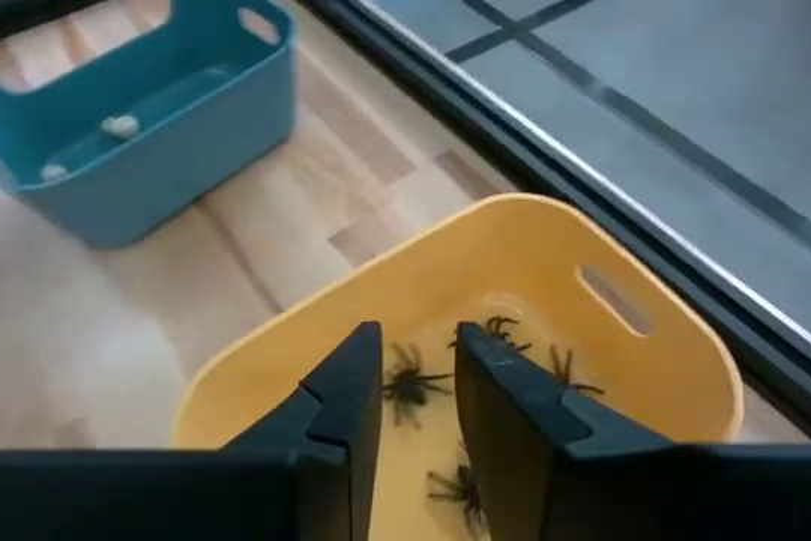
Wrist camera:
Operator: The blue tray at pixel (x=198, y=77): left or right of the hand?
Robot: left
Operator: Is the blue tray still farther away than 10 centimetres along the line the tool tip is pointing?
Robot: yep
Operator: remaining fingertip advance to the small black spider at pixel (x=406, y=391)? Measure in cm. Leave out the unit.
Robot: 7
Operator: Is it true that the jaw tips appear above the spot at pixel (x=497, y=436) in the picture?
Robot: yep
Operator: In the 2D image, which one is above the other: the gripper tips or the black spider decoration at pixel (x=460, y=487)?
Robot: the gripper tips
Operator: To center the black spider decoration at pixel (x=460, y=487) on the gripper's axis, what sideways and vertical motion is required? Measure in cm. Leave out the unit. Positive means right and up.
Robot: (2, -8)
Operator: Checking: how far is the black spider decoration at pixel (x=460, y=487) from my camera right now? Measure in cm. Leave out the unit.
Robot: 18
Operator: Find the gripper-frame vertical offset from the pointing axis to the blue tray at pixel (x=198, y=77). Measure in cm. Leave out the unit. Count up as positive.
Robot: 6
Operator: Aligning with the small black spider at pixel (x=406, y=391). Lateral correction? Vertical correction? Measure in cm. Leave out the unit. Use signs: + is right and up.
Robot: (0, -6)
